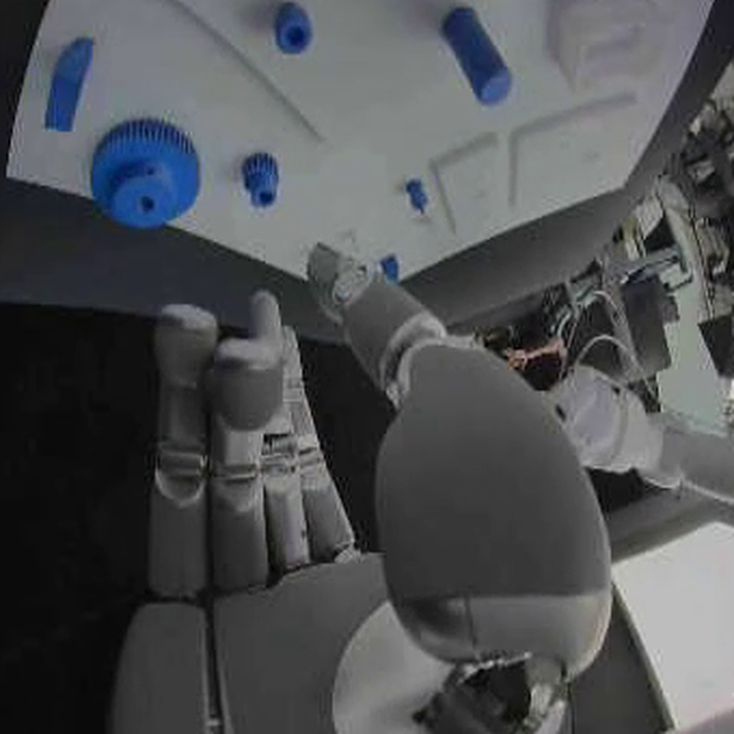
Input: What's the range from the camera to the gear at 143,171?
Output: 10.6 cm from the camera.
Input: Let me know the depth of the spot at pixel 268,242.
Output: Depth: 23.4 cm.
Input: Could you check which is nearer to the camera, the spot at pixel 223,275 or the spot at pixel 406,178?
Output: That would be the spot at pixel 406,178.
